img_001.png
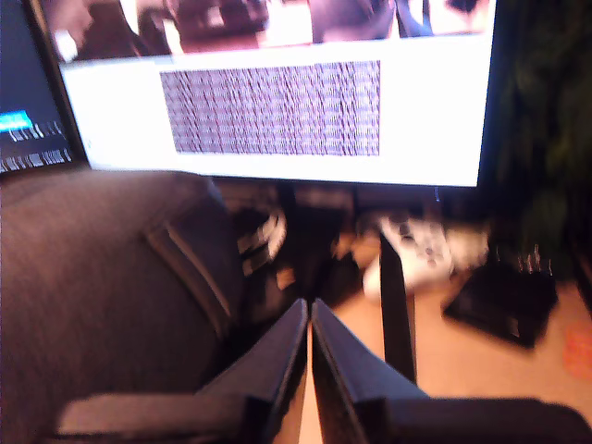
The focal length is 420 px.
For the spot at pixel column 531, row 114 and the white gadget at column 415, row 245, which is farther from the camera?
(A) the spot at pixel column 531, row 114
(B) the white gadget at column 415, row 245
B
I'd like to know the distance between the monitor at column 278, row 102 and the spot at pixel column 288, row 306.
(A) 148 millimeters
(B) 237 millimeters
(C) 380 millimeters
B
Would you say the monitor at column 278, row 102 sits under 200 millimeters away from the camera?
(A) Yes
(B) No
B
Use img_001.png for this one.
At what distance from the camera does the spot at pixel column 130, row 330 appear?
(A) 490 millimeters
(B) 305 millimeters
B
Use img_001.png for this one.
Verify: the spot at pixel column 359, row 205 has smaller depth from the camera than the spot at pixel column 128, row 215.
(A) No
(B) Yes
A
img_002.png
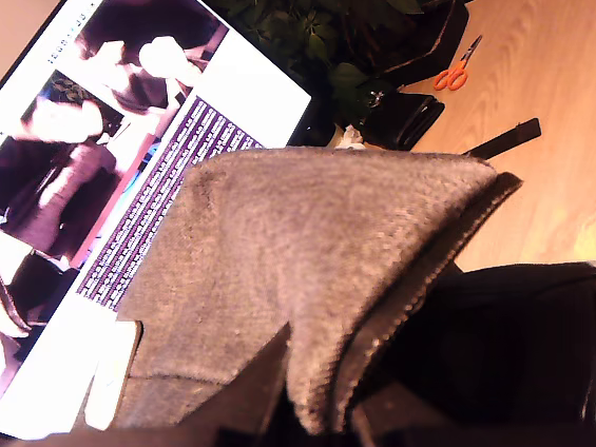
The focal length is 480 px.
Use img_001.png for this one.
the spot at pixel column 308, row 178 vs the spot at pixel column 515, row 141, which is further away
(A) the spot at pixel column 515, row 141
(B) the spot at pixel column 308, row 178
B
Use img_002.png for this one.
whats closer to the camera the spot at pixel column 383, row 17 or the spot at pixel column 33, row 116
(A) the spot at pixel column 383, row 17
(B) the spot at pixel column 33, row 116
B
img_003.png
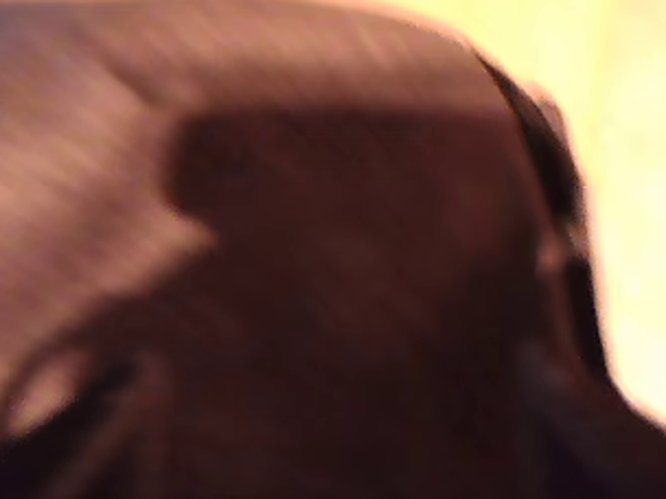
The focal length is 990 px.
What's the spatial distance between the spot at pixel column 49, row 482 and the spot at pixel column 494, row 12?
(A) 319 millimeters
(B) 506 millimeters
A
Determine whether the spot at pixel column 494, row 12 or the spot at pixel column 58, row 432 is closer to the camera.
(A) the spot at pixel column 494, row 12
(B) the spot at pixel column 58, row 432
B
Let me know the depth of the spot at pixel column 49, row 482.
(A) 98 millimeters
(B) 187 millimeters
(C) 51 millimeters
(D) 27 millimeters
A
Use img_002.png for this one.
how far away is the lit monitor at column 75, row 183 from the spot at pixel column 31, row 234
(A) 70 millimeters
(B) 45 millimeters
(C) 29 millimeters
A
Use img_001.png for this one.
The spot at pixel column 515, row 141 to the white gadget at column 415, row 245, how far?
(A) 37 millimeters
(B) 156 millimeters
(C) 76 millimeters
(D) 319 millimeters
B
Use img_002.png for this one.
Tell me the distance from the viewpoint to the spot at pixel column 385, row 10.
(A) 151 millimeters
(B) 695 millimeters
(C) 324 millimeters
B
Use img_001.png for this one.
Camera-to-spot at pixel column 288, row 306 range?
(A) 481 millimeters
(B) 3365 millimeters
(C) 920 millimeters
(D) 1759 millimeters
A
